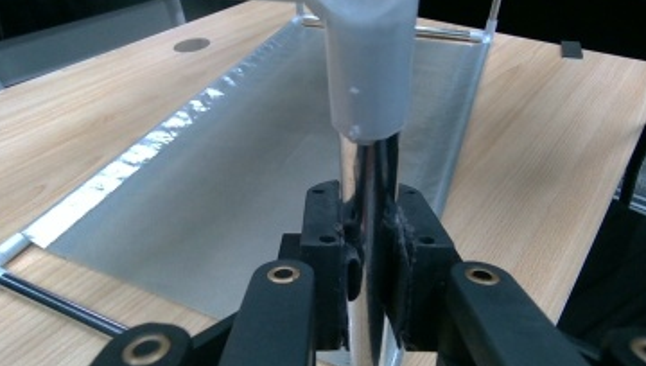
**Estimate depth: the point at x=266, y=97. No need to be exact.**
410mm.

**Work out whether the point at x=42, y=217 or the point at x=487, y=268 is the more distant one.**
The point at x=42, y=217.

**How far back from the lens is the white plastic corner joint at x=368, y=58? No need to be exact.**
66mm.

**The white plastic corner joint at x=368, y=58 is how far from the point at x=266, y=97? No need to be exact.**
357mm.

**Camera distance of the point at x=483, y=140? No need to be exact.**
332mm.

**Which lies at the greater depth: the point at x=548, y=173 or the point at x=104, y=106?**
The point at x=104, y=106.

**The point at x=548, y=173 and the point at x=104, y=106: distance? No need to be exact.**
432mm.

**How far is the point at x=578, y=72 from me, looking through this camera? No need to be exact.**
418mm.

